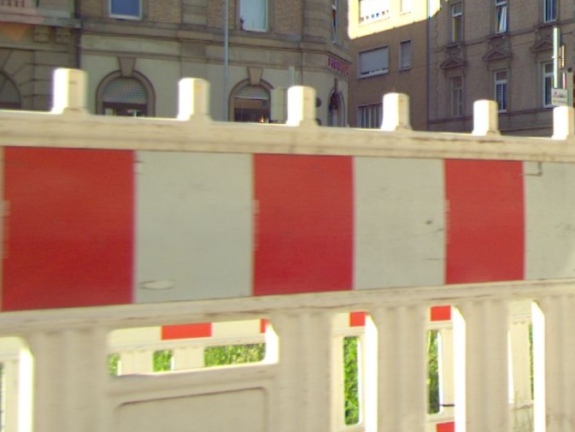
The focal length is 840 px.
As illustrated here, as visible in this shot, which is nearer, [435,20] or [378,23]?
[435,20]

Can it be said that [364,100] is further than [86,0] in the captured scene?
Yes

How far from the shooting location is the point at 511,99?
39802 mm

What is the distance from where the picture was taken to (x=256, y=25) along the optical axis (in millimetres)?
29045

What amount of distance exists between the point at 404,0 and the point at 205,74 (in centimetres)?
2244

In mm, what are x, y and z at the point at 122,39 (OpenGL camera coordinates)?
(-5014, 5336, -27736)

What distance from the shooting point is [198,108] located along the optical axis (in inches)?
1120

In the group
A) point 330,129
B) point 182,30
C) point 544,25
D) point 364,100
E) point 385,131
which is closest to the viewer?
point 182,30

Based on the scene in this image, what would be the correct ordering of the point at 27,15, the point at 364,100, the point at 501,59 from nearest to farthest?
the point at 27,15, the point at 501,59, the point at 364,100

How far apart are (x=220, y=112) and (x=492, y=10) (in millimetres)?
18755

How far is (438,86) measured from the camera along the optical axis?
4488 cm

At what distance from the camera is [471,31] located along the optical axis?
42.4 meters

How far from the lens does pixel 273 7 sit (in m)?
29.3

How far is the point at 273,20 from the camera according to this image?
29336mm

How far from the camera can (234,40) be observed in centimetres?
2885

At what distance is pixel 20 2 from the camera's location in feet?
86.0

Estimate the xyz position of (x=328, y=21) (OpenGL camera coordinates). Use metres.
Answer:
(1.50, 6.76, -30.63)

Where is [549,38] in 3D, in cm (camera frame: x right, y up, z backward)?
(1201, 785, -3706)

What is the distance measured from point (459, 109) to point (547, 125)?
6532 millimetres

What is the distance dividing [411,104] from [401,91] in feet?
4.48

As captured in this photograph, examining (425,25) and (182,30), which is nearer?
(182,30)

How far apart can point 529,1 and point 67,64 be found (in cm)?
2182

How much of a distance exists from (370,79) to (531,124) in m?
14.4
